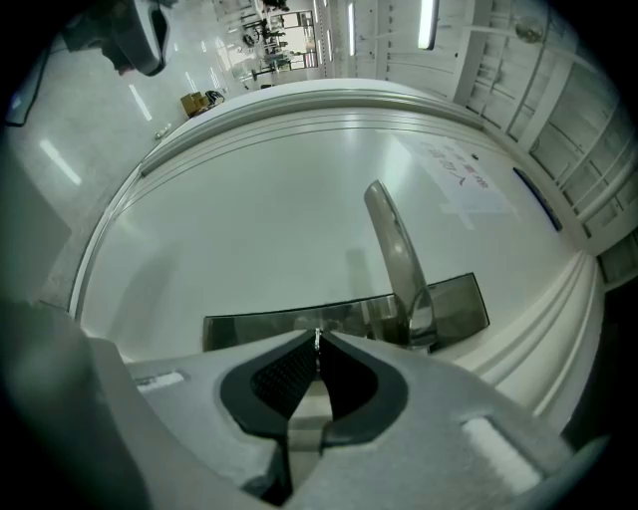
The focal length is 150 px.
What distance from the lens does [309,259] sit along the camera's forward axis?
171mm

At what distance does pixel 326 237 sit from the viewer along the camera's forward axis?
0.183m

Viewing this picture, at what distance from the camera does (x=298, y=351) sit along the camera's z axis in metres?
0.079

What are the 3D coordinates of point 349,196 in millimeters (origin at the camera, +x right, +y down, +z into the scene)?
(43, -85, 213)

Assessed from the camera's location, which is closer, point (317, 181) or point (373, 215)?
point (373, 215)

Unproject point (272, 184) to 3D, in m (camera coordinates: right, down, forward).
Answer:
(-0.084, -0.121, 0.244)

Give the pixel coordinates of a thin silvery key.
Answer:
[318, 340]

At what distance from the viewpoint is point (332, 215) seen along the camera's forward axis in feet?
0.650

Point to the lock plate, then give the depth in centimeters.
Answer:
[259, 325], 13.6 centimeters

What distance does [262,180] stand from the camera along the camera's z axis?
254mm

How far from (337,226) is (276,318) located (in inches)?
5.06

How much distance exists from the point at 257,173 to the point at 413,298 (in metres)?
0.323

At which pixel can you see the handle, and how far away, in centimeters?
[396,248], 10.0 centimeters

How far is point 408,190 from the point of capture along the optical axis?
21.2 centimetres

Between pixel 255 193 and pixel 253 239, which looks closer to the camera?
pixel 253 239

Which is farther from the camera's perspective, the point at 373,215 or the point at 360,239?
the point at 360,239

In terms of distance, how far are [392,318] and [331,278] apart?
7.2cm

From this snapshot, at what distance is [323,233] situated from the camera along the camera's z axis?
0.609 feet

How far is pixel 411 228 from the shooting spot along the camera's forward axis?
7.03 inches

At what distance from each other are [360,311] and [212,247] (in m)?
0.214
